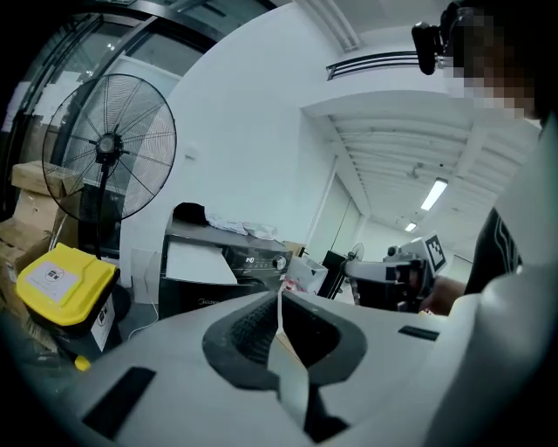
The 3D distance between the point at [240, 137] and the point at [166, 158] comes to 0.70 m.
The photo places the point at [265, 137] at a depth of 1.22 m.
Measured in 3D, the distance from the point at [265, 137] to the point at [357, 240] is 4.59 m.
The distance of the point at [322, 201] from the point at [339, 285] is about 1.54 m.
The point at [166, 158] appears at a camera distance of 0.60 m.
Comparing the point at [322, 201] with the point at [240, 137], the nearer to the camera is the point at [240, 137].
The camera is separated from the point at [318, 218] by 2.17 m.
